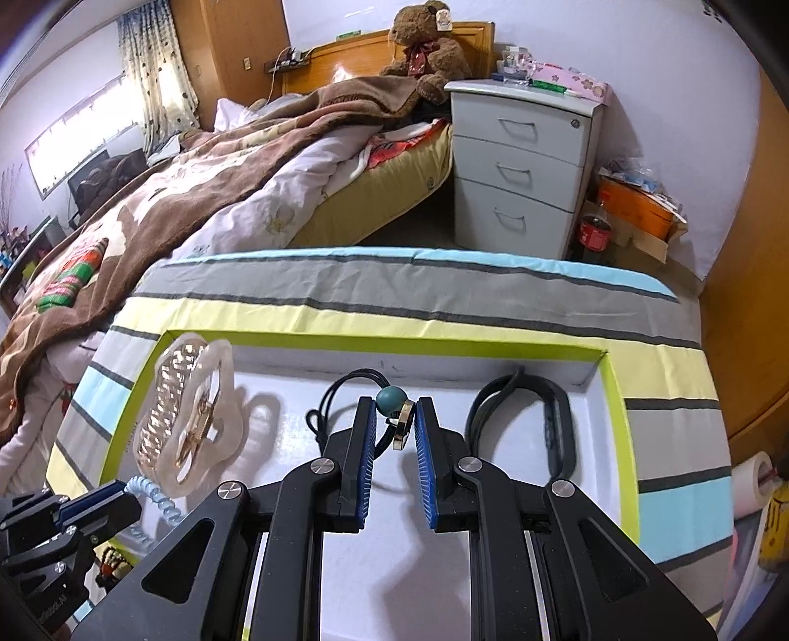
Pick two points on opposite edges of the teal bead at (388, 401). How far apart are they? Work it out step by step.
Physical size: about 1.3 cm
Edge pixels: (381, 413), (398, 387)
Size in the image = sqrt((398 - 381)^2 + (413 - 387)^2) = 31 px
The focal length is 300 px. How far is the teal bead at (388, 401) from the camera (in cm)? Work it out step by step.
Depth = focal length * physical size / size in the image = 300 * 1.3 / 31 = 12.6 cm
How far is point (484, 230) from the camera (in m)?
0.906
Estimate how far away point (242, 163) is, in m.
0.722
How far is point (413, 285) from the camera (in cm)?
21.5
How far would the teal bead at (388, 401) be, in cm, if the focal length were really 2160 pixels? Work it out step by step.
Depth = focal length * physical size / size in the image = 2160 * 1.3 / 31 = 90.6 cm
